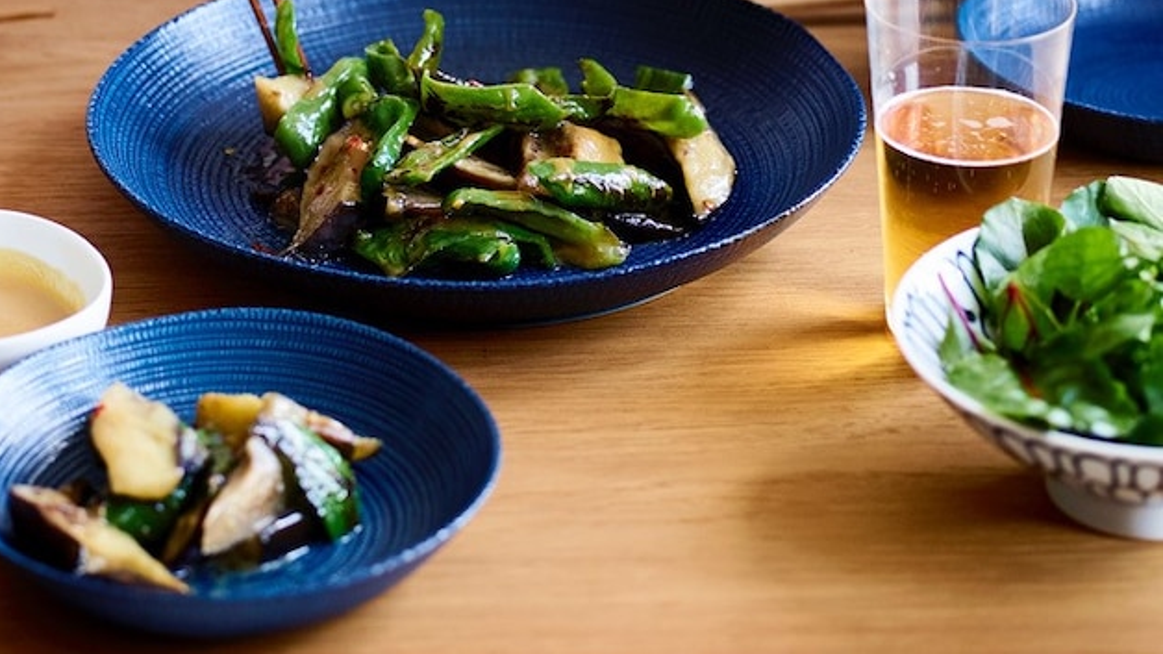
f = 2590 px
Operator: Which is nearer in depth, the large blue bowl at 487,36 or the shishito pepper at 452,245?
Robot: shishito pepper
Operator: What is the true length of the shishito pepper at 452,245, not its size in pixels, in mm? Digits only.
Robot: 70
